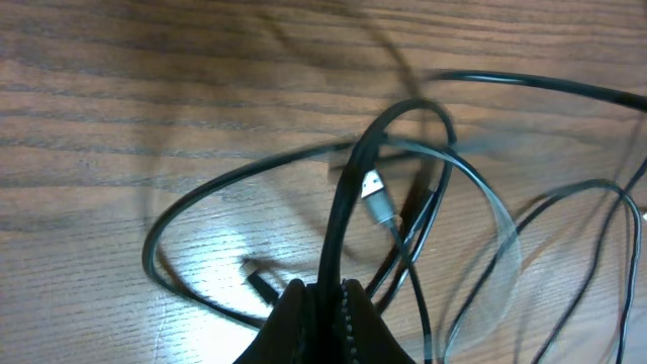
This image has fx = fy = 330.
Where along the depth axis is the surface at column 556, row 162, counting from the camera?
Estimated at 243 millimeters.
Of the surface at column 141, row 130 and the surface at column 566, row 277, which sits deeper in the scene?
the surface at column 566, row 277
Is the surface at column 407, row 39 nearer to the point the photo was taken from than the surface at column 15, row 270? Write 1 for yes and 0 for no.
0
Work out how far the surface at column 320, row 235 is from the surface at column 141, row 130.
About 105 millimeters, straight-line.
